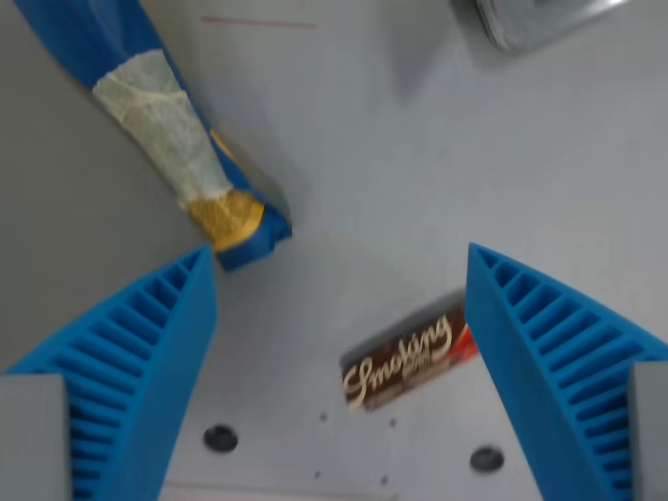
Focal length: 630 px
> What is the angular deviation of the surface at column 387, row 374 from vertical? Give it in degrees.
About 37°.
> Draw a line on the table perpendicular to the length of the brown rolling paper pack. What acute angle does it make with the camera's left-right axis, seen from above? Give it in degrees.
About 56°.
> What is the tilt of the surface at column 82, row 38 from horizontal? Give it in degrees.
About 21°.
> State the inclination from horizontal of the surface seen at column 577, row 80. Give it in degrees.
About 0°.
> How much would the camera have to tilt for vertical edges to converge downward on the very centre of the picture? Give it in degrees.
About 21°.
